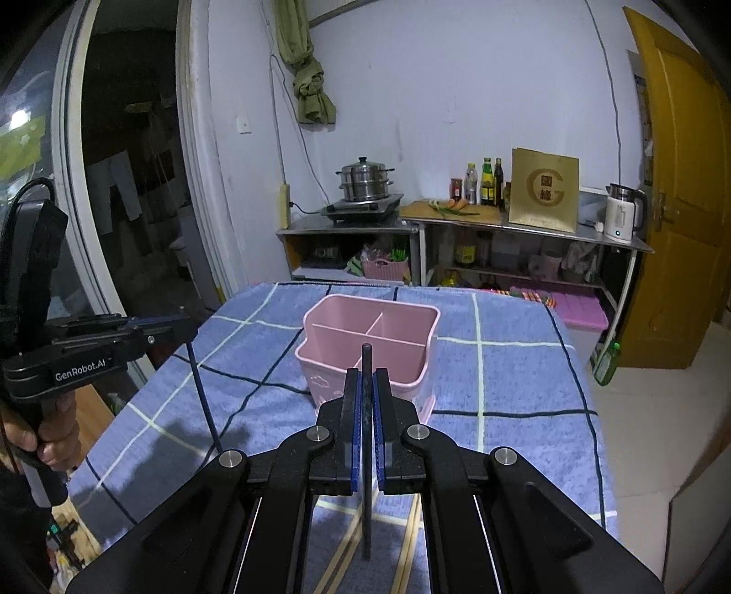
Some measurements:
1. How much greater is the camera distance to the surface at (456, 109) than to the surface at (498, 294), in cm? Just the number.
61.1
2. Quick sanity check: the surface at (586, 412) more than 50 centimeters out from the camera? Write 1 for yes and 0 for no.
0
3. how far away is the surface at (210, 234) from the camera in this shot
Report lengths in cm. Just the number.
116.1
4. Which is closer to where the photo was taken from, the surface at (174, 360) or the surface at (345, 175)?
surface at (174, 360)
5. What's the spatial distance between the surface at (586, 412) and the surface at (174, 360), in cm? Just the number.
73.4
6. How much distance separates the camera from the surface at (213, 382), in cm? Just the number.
42.5
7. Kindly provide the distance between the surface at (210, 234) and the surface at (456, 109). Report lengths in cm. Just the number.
140.9
